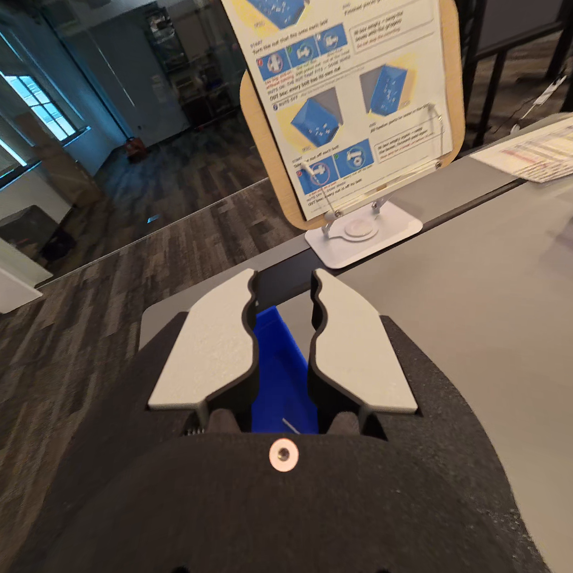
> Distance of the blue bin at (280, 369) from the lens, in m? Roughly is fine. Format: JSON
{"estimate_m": 0.4}
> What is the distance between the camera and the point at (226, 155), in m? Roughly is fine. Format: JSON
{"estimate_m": 3.8}
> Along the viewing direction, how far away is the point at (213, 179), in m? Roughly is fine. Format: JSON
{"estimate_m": 3.3}
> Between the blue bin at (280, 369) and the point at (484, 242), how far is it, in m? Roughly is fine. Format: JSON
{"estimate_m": 0.4}
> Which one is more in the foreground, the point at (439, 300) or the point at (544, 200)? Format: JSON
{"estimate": "point at (439, 300)"}
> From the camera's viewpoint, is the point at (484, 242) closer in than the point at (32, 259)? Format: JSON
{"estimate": true}
